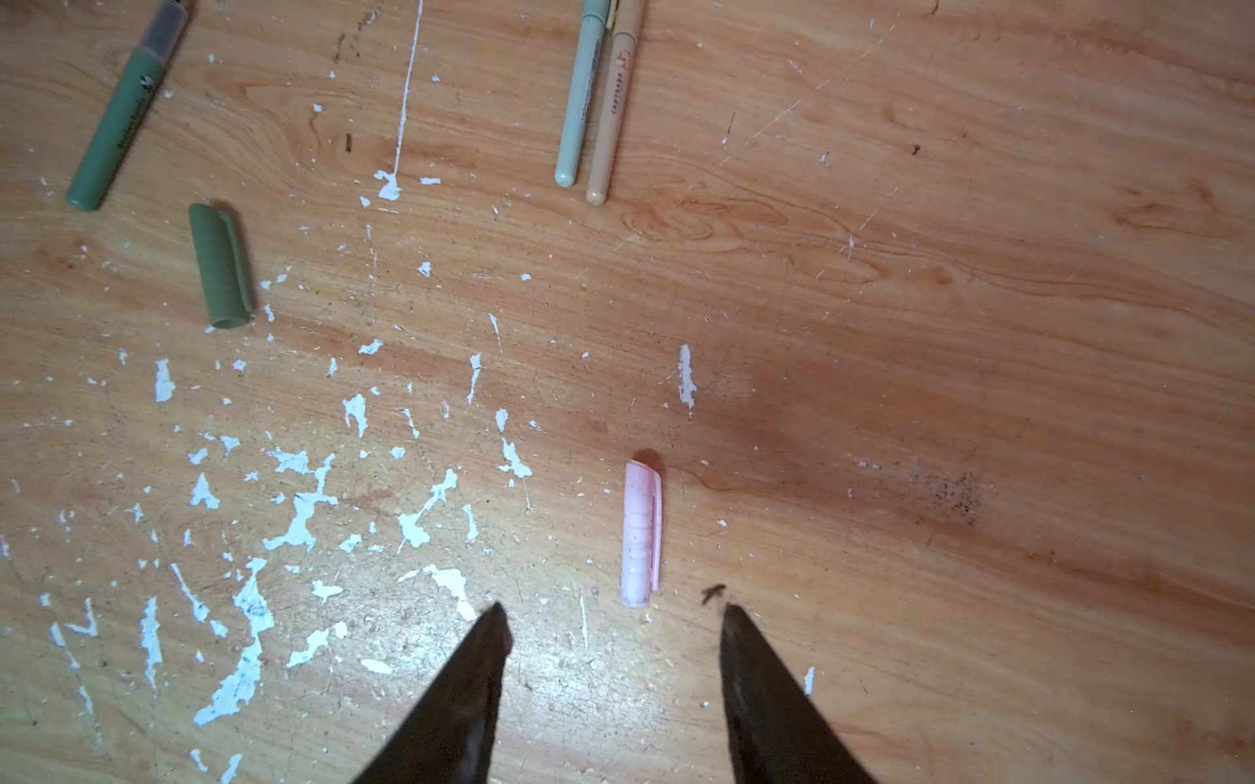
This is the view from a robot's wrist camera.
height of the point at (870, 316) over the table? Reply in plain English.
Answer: It's 0.000 m up.
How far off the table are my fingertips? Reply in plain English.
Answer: The tips are 0.113 m up.
